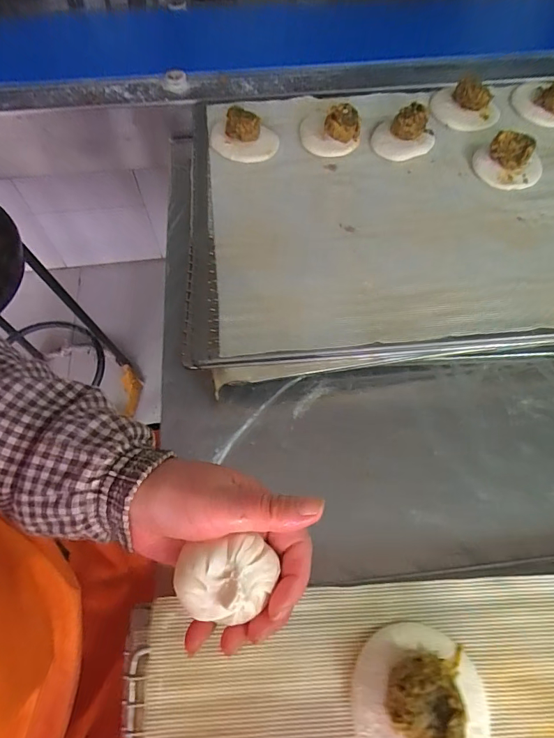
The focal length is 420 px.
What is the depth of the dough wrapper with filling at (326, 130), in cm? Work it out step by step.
Edges: (299, 130), (360, 130)
True span ≈ 7.6 cm
Span in pixels = 360 - 299 = 61 px
Depth = focal length * true span / span in pixels = 420 * 7.6 / 61 = 52.3 cm
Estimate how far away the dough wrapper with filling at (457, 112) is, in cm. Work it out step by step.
Edges: (429, 108), (497, 108)
True span ≈ 8.9 cm
Span in pixels = 497 - 429 = 68 px
Depth = focal length * true span / span in pixels = 420 * 8.9 / 68 = 55.0 cm
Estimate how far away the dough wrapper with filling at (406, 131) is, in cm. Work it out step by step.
Edges: (371, 147), (429, 114)
True span ≈ 8.3 cm
Span in pixels = sqrt((429 - 371)^2 + (147 - 114)^2) = 67 px
Depth = focal length * true span / span in pixels = 420 * 8.3 / 67 = 52.0 cm
